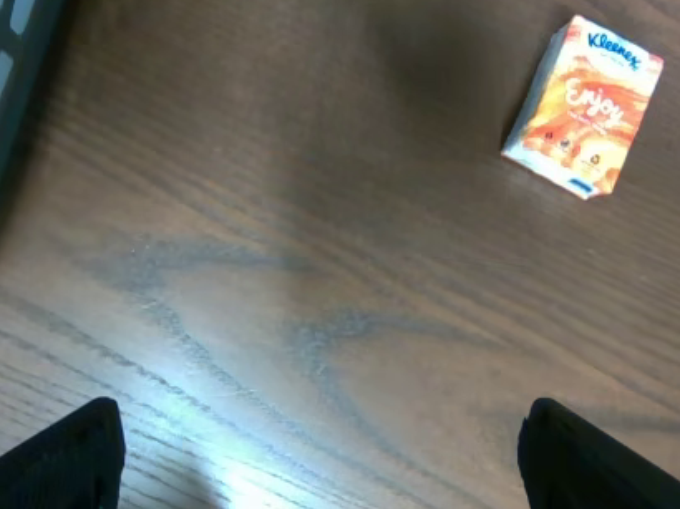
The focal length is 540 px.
Query: Before I go further, how long is the small orange tissue pack? Round it.
Result: It's 7 cm long.
Query: Give me the width of the small orange tissue pack, please. Round it.
Result: Just about 5 cm.
Query: Quick one: depth of the small orange tissue pack? Round it.
Result: Its depth is about 25 cm.
